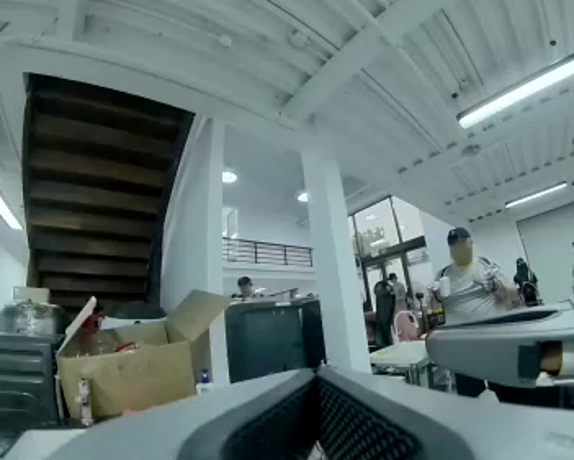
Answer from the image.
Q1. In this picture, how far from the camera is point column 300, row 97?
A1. In this image, the depth of point column 300, row 97 is roughly 1.831 m.

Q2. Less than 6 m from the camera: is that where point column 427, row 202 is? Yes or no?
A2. Yes.

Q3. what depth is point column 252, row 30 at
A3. In this image, the depth of point column 252, row 30 is roughly 1.358 m.

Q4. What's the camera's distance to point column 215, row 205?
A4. In this image, the depth of point column 215, row 205 is roughly 1.532 m.

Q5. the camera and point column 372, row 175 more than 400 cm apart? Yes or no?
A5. No.

